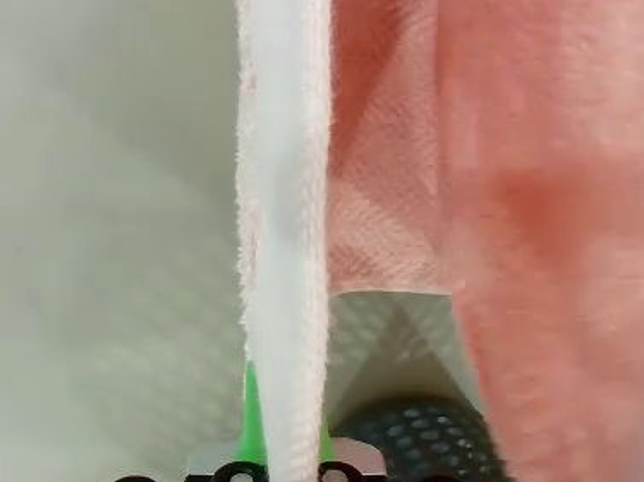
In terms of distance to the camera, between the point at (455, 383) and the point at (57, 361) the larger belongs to the point at (455, 383).
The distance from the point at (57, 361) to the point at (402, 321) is 28.7 cm.
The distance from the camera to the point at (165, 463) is 51.1 cm.
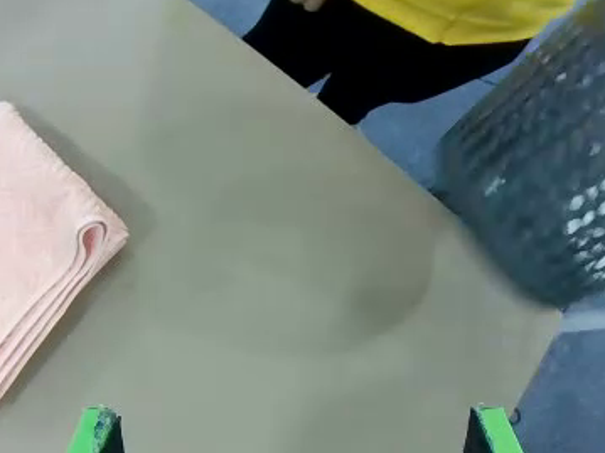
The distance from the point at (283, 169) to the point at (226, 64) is 13.9 cm.
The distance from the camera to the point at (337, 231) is 66.5 cm.
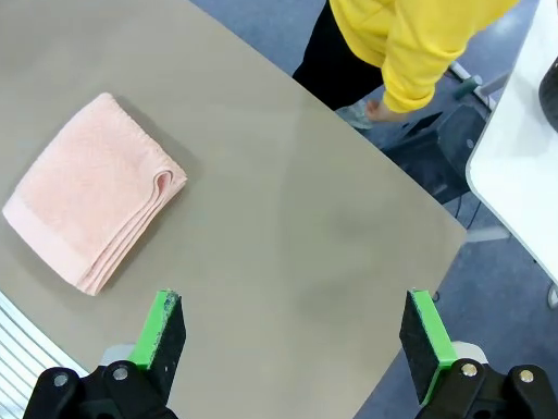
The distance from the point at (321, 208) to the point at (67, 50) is 53.2 cm.
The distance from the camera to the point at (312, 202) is 65.0 cm.
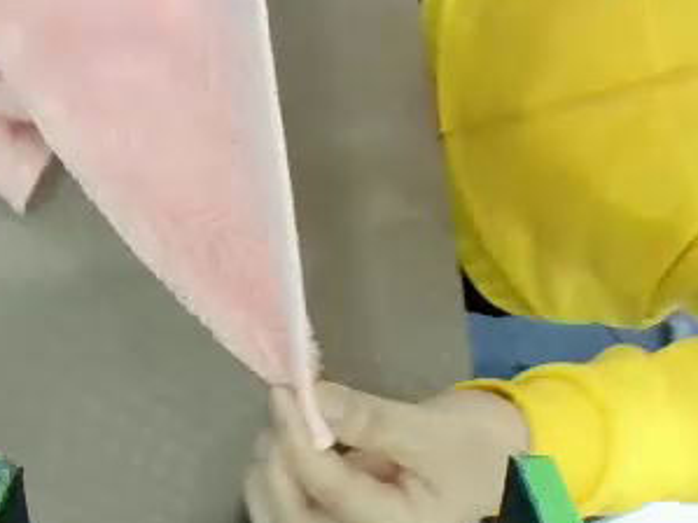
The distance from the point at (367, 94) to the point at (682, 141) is 29.2 cm.
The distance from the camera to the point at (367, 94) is 73.4 cm.
